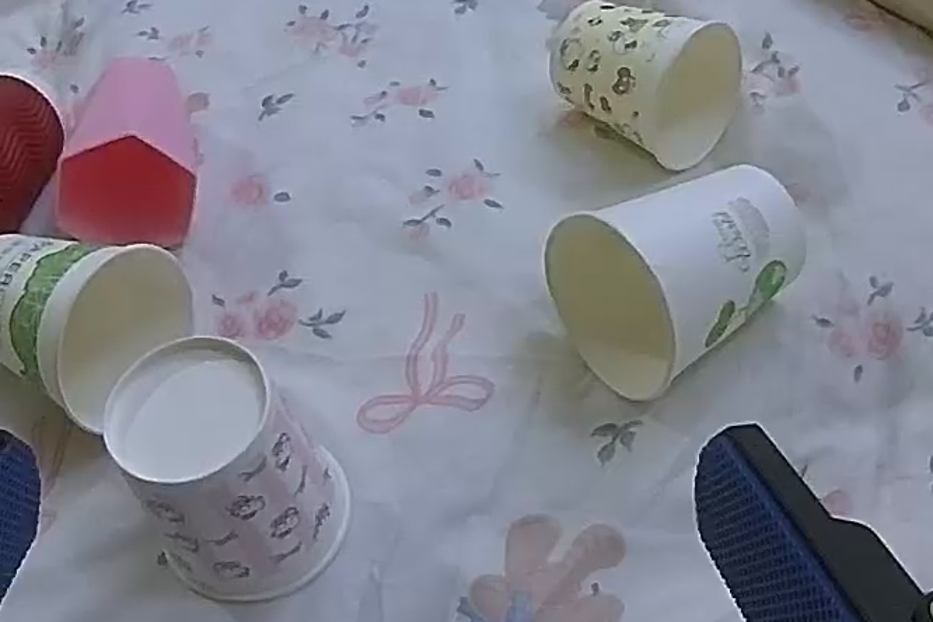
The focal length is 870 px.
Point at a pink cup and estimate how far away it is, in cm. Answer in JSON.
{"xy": [129, 178], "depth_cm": 36.3}
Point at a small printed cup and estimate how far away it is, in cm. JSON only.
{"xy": [647, 80], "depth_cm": 34.8}
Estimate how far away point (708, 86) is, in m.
0.36
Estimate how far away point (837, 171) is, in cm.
34.0
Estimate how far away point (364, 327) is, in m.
0.34
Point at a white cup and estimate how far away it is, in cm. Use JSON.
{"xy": [668, 276], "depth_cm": 25.9}
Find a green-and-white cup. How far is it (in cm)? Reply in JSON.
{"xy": [66, 304], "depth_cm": 28.4}
